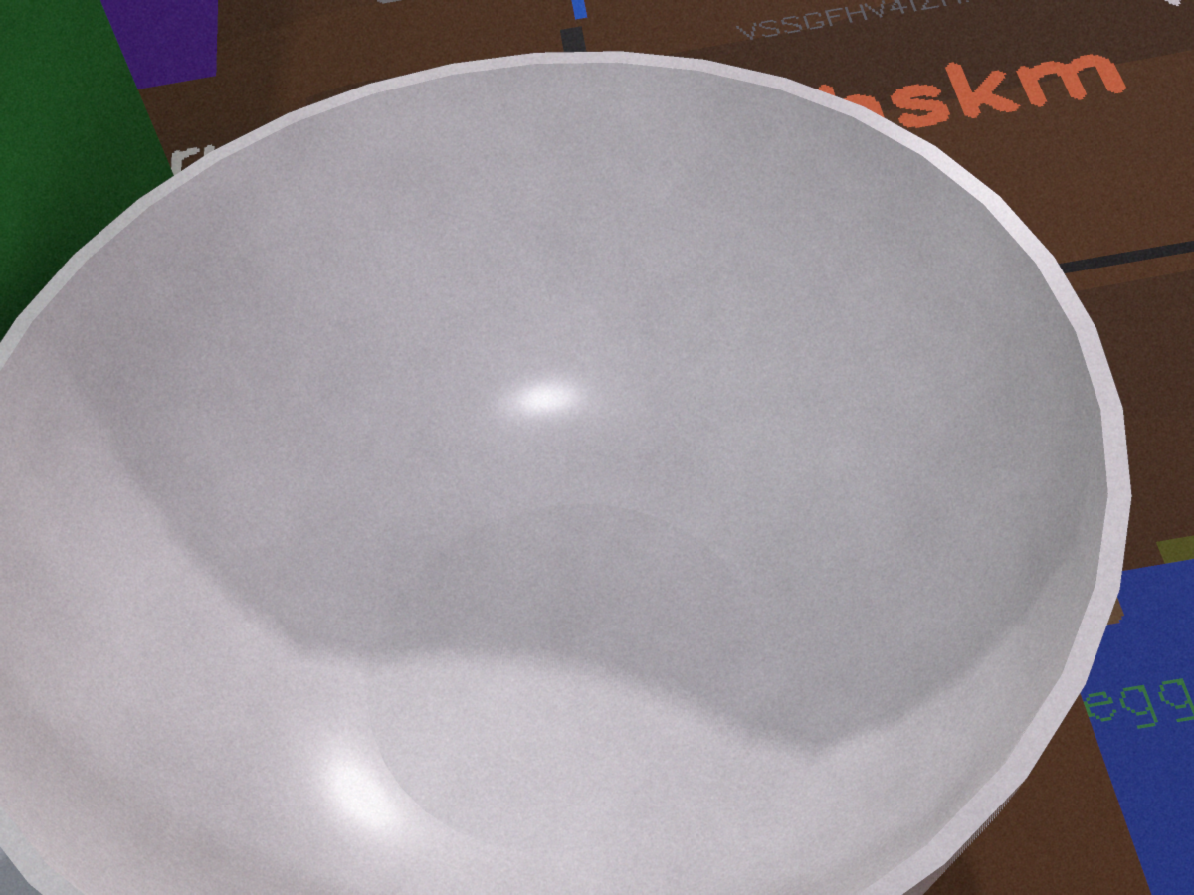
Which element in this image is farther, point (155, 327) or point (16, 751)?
point (155, 327)

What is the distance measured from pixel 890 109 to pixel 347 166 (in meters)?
0.14

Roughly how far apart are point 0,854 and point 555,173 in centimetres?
15.3

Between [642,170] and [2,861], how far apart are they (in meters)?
0.16

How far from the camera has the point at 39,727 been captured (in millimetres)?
243

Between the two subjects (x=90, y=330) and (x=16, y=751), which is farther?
(x=90, y=330)

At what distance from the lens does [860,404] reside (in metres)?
0.29

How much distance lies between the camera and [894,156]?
27.0 centimetres

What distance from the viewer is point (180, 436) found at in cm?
29.1

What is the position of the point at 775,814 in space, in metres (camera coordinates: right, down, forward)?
(0.028, 0.058, 0.264)

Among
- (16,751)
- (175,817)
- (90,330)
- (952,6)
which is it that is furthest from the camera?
(952,6)

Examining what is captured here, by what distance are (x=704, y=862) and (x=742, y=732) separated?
25 millimetres

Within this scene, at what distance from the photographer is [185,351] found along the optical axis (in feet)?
0.95

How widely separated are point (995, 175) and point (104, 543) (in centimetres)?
20.0

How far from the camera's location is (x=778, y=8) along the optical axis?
0.40m

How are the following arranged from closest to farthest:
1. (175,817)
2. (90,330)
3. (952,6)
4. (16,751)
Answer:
1. (16,751)
2. (175,817)
3. (90,330)
4. (952,6)

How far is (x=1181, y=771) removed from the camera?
0.27m

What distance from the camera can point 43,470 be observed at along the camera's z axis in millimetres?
267

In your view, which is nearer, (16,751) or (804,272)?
(16,751)

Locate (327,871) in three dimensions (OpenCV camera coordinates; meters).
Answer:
(-0.042, 0.067, 0.261)

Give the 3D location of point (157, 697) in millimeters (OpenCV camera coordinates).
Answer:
(-71, 41, 270)

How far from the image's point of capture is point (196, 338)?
292mm

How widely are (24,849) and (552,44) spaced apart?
25.1 centimetres
